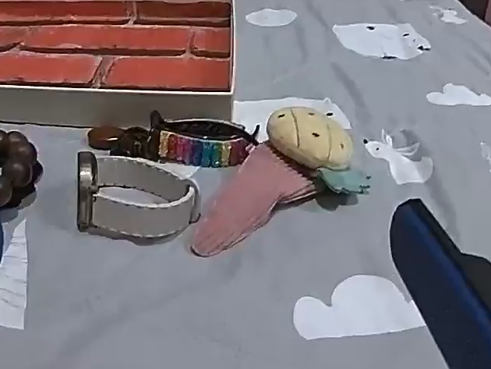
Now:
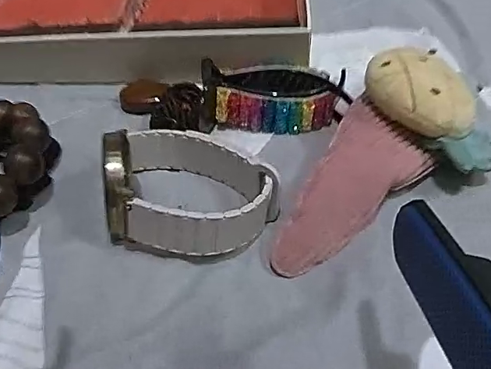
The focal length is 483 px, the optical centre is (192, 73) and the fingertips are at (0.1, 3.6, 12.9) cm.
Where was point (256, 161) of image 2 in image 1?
[184, 177]
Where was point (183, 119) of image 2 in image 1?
[134, 152]
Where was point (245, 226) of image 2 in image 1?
[175, 218]
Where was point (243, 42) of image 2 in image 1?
[182, 100]
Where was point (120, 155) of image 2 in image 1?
[90, 167]
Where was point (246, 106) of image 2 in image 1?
[181, 145]
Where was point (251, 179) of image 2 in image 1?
[180, 190]
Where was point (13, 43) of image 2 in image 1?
[4, 89]
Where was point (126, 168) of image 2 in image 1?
[93, 177]
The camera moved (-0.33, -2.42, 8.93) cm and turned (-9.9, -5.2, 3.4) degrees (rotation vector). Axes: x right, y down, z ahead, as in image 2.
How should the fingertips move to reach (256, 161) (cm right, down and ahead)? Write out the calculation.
Same point in image 1: (184, 177)
Lens distortion: small
Corrected for the turn = (184, 177) rotated by (9.9, 5.2, -3.4) degrees = (231, 91)
Disparity in y = 91 - 161 = -70 px
Pixels from centre = 91 - 73 = 18 px
Depth = (focal length * move down - pixels from centre * move ahead) / disparity = (483 * (-2.42) - 18 * 8.93) / (-70) = (-1168.86 - 160.74) / (-70) = -1329.6 / (-70) = 19.0 cm
Right of the camera = (x - centre x) * depth / focal length = (256 - 192) * 19.0 / 483 = 2.5 cm
Down from the camera = (y - centre y) * depth / focal length = (161 - 73) * 19.0 / 483 = 3.5 cm
From the fingertips = (right, down, depth) - fingertips = (2.5, 3.5, 19.0) - (0.1, 3.6, 12.9) = (2.4, -0.1, 6.1) cm
Between the fingers? no
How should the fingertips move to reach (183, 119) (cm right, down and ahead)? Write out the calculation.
Same point in image 1: (134, 152)
Lens distortion: small
Corrected for the turn = (134, 152) rotated by (9.9, 5.2, -3.4) degrees = (181, 70)
Disparity in y = 70 - 119 = -49 px
Pixels from centre = 70 - 73 = -3 px
Depth = (focal length * move down - pixels from centre * move ahead) / disparity = (483 * (-2.42) - (-3) * 8.93) / (-49) = (-1168.86 - (-26.79)) / (-49) = -1142.07 / (-49) = 23.3 cm
Right of the camera = (x - centre x) * depth / focal length = (183 - 192) * 23.3 / 483 = -0.4 cm
Down from the camera = (y - centre y) * depth / focal length = (119 - 73) * 23.3 / 483 = 2.2 cm
From the fingertips = (right, down, depth) - fingertips = (-0.4, 2.2, 23.3) - (0.1, 3.6, 12.9) = (-0.5, -1.4, 10.4) cm
Between the fingers? no
